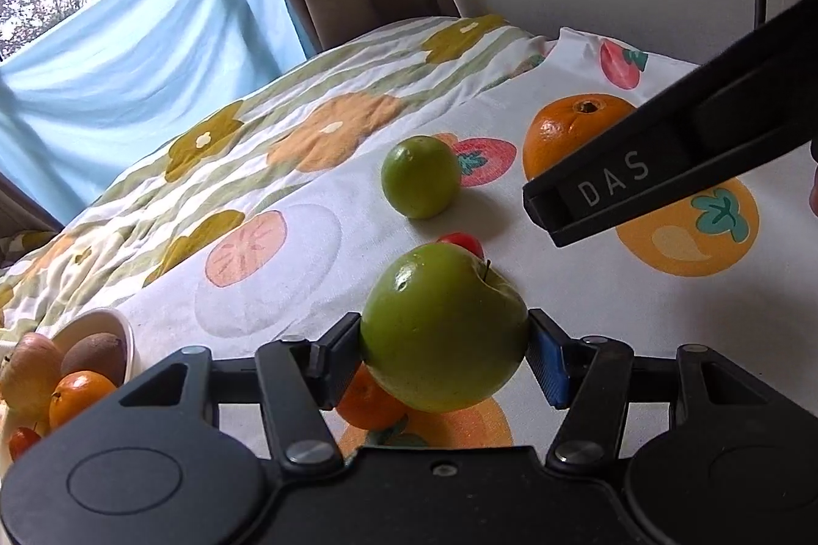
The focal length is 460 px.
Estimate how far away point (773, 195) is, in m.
0.210
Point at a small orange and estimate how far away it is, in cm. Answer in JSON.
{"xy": [368, 399], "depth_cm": 18.0}
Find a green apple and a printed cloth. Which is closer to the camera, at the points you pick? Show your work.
Green apple: at (444, 326), depth ≈ 12.0 cm
Printed cloth: at (575, 283), depth ≈ 22.4 cm
Comparison: 12.0 < 22.4
Closer to the camera: green apple
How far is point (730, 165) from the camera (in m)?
0.068
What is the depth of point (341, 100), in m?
0.969
